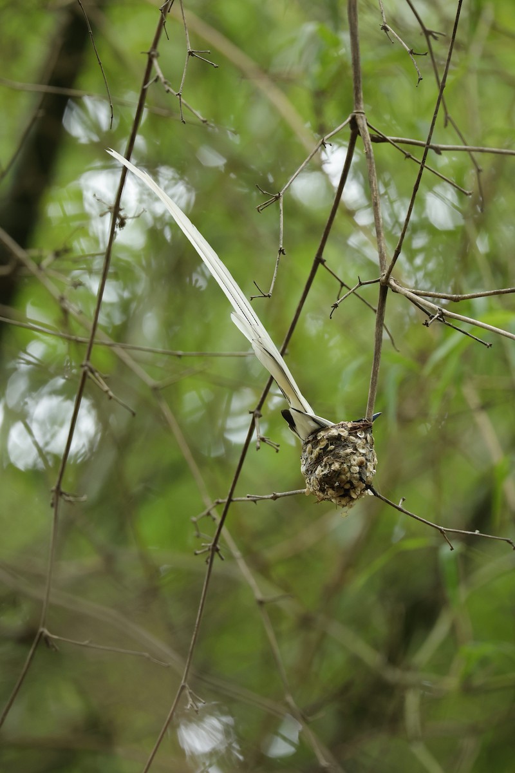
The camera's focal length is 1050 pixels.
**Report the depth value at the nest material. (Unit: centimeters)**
75.7

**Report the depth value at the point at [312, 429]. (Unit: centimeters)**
79.0

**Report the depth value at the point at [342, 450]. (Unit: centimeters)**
76.2

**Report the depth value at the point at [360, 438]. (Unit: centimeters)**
76.6

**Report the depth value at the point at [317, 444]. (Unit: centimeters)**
77.8

